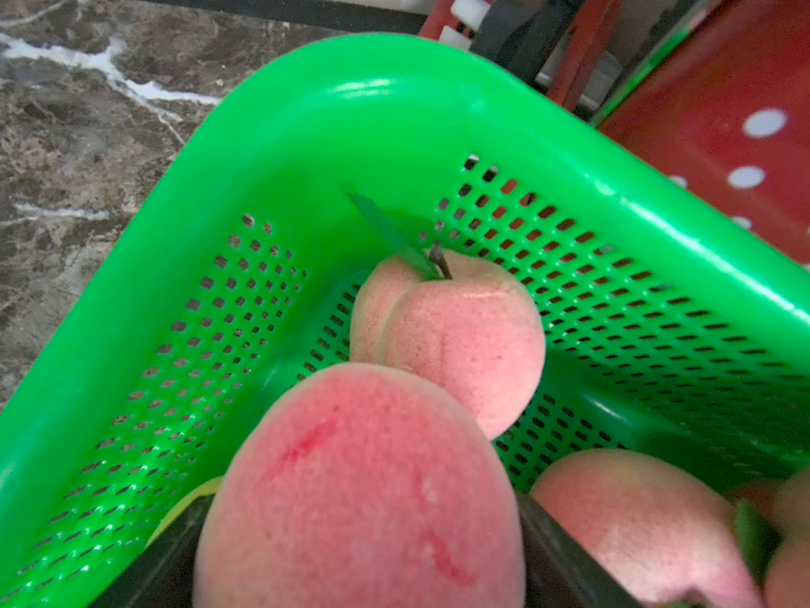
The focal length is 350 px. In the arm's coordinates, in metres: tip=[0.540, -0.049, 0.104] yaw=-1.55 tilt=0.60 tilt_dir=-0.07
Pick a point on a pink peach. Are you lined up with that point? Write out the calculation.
Pink peach: pixel (354, 487)
Going straight down, the gripper lands at: (362, 511)
Gap right in the image ≈ -0.004 m
Gap up in the image ≈ 0.016 m
Image right, in the arm's axes = (cos(yaw), sin(yaw)) = (cos(-1.55), sin(-1.55)) = (0.021, -1.000)
Image up, in the arm's axes = (-sin(yaw), cos(yaw)) = (1.000, 0.021)
Move = gap right × image right + gap up × image up = -0.004 × (0.021, -1.000) + 0.016 × (1.000, 0.021) = (0.016, 0.004) m
Goal = tip + move = (0.540, -0.049) + (0.016, 0.004) = (0.556, -0.045) m
Length of the move = √(0.016² + 0.004²) = 0.016 m
Lined up (within 0.02 m)? 0.016 < 0.02, so yes
